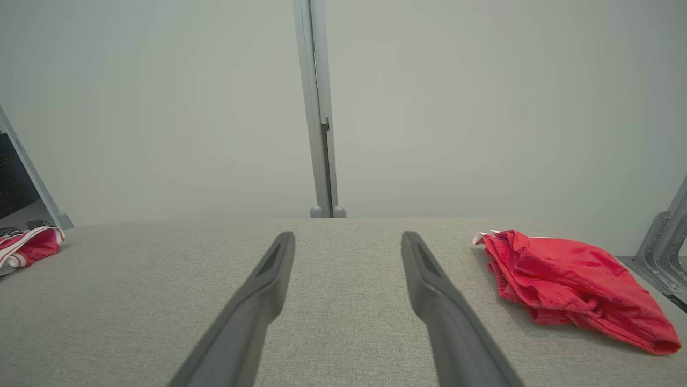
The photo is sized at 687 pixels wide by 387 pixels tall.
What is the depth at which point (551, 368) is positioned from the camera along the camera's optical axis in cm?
22.2

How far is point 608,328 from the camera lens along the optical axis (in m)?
0.229

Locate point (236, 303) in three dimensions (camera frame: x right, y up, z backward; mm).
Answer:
(-29, -24, -73)

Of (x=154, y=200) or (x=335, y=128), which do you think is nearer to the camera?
(x=335, y=128)

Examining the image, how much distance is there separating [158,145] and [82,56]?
0.291 m

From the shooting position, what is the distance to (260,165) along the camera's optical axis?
0.791 m

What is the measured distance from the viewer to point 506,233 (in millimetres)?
318

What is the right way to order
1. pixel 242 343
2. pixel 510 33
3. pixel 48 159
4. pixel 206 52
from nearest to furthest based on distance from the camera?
pixel 242 343
pixel 510 33
pixel 206 52
pixel 48 159

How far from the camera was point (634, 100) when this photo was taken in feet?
1.963

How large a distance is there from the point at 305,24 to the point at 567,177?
31.02 inches

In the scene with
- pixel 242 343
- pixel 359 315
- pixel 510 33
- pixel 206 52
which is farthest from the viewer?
pixel 206 52

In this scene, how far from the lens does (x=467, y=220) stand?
1.560 ft

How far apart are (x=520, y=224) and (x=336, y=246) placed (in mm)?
323

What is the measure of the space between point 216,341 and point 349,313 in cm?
23.8

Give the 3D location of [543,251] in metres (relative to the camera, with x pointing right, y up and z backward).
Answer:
(0.226, -0.041, -0.295)

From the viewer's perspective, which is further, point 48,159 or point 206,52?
point 48,159

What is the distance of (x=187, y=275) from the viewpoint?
358mm

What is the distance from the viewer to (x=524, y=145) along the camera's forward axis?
0.685m

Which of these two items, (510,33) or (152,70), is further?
(152,70)

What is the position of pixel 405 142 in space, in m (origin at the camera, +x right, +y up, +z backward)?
(0.169, 0.198, -0.716)

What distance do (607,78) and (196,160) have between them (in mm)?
1096

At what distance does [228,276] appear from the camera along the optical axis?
0.350 meters

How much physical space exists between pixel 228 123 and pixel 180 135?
0.517ft
